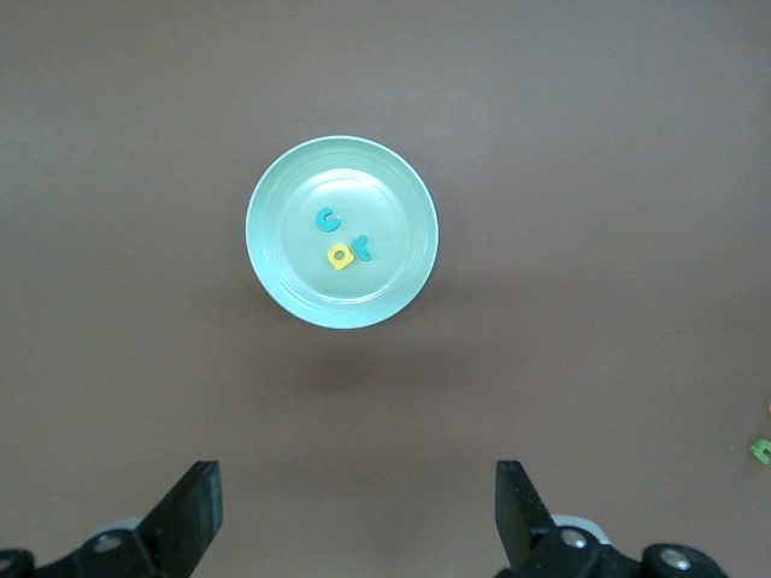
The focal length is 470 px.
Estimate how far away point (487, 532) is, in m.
0.573
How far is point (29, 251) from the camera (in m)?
0.506
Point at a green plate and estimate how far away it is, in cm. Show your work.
Position in the image: (343, 228)
Opposite edges: (342, 136), (342, 328)
Size in pixels = 328 - 136 = 192 px
Real size ≈ 19.5 cm
Depth = focal length · real size / size in pixels = 470 · 19.5 / 192 = 47.7 cm
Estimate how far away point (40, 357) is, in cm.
53.0
